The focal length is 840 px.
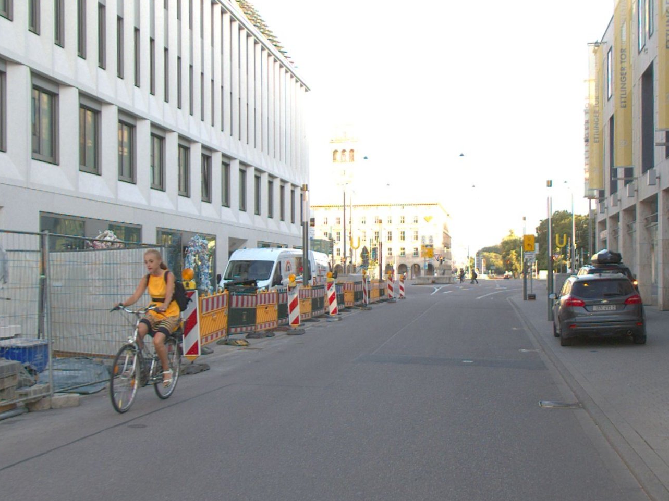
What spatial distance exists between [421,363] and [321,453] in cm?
768

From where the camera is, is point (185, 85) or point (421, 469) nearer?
point (421, 469)

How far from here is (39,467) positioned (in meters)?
6.32

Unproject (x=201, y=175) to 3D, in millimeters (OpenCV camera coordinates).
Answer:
(-5436, -2897, 34323)

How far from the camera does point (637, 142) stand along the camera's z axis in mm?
36715

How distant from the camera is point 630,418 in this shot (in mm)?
8972

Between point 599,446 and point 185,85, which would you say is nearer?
point 599,446

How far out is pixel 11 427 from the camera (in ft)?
27.8

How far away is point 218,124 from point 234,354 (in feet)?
70.8

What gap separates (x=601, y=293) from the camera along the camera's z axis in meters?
17.5

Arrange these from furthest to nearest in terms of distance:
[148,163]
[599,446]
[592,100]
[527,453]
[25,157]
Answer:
[592,100], [148,163], [25,157], [599,446], [527,453]

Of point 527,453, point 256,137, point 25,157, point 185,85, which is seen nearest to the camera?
point 527,453

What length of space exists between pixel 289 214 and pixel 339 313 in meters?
19.0

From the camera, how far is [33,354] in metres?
12.7

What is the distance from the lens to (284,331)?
22.4m

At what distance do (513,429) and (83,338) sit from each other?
29.4 feet

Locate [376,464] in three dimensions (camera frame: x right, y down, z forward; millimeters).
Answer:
(341, 1661, 6815)

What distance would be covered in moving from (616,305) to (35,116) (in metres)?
15.3

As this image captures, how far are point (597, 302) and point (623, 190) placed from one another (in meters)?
24.9

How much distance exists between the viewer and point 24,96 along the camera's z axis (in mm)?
21450

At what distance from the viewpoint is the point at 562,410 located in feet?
32.2

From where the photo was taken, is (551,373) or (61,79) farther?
(61,79)

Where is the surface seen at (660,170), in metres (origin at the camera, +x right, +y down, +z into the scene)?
(12.22, -2.87, 31.69)
